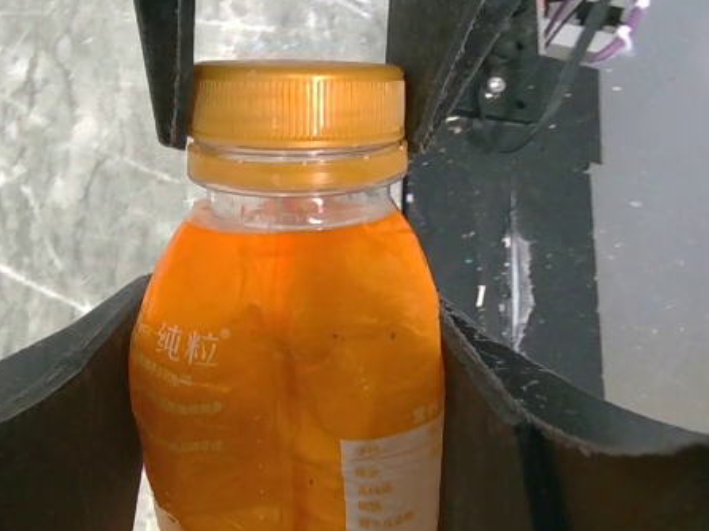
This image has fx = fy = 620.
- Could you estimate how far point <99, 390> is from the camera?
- 3.3 inches
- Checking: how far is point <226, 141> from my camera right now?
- 3.8 inches
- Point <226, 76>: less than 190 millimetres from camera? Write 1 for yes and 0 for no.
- 1
